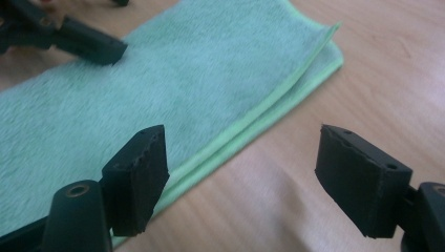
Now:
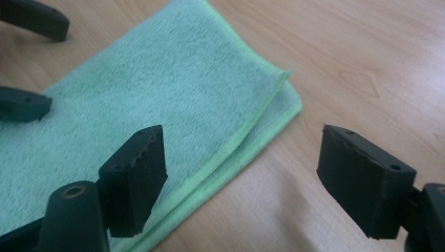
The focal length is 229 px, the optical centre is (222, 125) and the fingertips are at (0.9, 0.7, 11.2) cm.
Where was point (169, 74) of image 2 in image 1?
[226, 30]
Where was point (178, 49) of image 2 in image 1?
[235, 10]
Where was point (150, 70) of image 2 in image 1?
[210, 27]
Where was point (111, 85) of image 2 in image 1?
[175, 38]
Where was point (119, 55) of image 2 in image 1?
[183, 12]
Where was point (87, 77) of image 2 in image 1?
[154, 30]
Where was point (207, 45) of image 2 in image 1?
[260, 7]
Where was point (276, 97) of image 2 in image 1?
[323, 50]
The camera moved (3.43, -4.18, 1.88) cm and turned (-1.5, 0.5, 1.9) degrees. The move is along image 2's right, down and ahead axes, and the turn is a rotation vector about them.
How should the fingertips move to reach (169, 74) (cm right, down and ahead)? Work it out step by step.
In image 1: (226, 30)
Lens distortion: small
Corrected for the turn = (226, 30) rotated by (1.5, -0.5, -1.9) degrees = (221, 23)
Shift in x = 221 − 169 = 52 px
Pixels from centre = 221 − 222 = -1 px
Depth = (focal length × move right − pixels from centre × move ahead) ÷ shift = (229 × 3.43 − (-1) × 1.88) ÷ 52 = (785.47 − (-1.88)) ÷ 52 = 787.35 ÷ 52 = 15.1 cm
Right of the camera = (x − centre x) × depth ÷ focal length = (169 − 222) × 15.1 ÷ 229 = -3.5 cm
Down from the camera = (y − centre y) × depth ÷ focal length = (74 − 125) × 15.1 ÷ 229 = -3.4 cm
From the fingertips = (right, down, depth) − fingertips = (-3.5, -3.4, 15.1) − (0.9, 0.7, 11.2) = (-4.4, -4.1, 3.9) cm
Between the fingers? no
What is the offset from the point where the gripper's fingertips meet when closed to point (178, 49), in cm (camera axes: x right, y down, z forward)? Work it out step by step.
In image 1: (235, 10)
Lens distortion: small
Corrected for the turn = (235, 10) rotated by (1.5, -0.5, -1.9) degrees = (229, 2)
Shift in x = 229 − 178 = 51 px
Pixels from centre = 229 − 222 = 7 px
Depth = (focal length × move right − pixels from centre × move ahead) ÷ shift = (229 × 3.43 − 7 × 1.88) ÷ 51 = (785.47 − 13.16) ÷ 51 = 772.31 ÷ 51 = 15.1 cm
Right of the camera = (x − centre x) × depth ÷ focal length = (178 − 222) × 15.1 ÷ 229 = -2.9 cm
Down from the camera = (y − centre y) × depth ÷ focal length = (49 − 125) × 15.1 ÷ 229 = -5.0 cm
From the fingertips = (right, down, depth) − fingertips = (-2.9, -5.0, 15.1) − (0.9, 0.7, 11.2) = (-3.8, -5.7, 3.9) cm
Between the fingers? no
